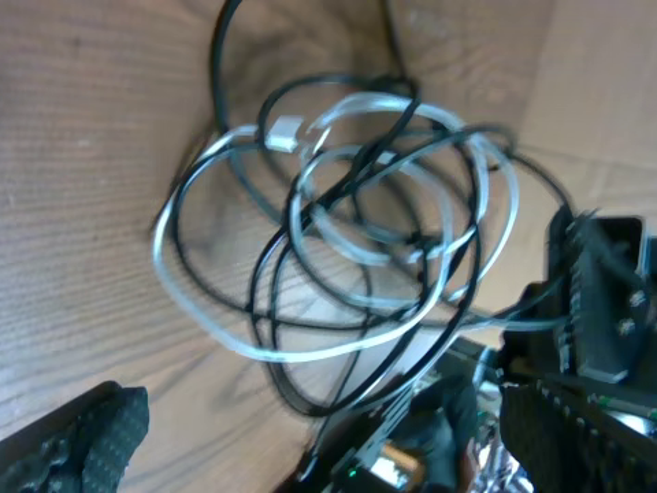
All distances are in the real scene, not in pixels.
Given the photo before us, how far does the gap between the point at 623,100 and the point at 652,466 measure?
831mm

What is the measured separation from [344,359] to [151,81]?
33.1 centimetres

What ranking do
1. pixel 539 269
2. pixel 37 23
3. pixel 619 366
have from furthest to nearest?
pixel 539 269 > pixel 619 366 > pixel 37 23

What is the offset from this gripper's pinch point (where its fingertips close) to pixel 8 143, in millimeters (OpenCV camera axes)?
(-108, -69, 55)

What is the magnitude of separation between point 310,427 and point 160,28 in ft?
1.201

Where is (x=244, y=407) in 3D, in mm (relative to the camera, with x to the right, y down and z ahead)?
(-61, 117, 321)

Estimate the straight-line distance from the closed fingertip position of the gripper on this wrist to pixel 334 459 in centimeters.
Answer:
41.0

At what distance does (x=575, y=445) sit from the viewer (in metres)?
0.074

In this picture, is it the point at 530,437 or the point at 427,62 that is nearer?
the point at 530,437

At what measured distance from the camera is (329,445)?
474mm

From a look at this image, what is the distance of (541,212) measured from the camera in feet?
2.694

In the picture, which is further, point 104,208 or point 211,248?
point 211,248

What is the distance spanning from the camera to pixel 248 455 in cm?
34.7

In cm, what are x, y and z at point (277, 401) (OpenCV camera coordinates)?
(-4.2, 12.6, 36.0)

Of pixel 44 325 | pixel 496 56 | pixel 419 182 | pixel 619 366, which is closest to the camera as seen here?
pixel 44 325

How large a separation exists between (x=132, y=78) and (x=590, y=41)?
0.795 meters

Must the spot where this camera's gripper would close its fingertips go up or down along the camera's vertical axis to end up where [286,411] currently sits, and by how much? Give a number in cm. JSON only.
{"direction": "down", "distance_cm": 10.7}

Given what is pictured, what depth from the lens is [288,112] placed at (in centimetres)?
26.7

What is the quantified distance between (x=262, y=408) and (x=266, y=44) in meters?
0.258

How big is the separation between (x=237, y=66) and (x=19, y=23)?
0.325 ft

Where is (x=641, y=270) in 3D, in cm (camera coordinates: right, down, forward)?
(18.3, 1.4, 25.9)

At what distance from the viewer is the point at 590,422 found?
0.074 m

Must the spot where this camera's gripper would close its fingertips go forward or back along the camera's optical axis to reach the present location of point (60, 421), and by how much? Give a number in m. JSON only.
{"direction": "back", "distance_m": 0.025}

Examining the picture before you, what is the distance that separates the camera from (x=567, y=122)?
767mm

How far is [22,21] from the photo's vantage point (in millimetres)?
143

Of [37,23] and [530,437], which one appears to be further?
[37,23]

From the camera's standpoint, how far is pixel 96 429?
3.11 inches
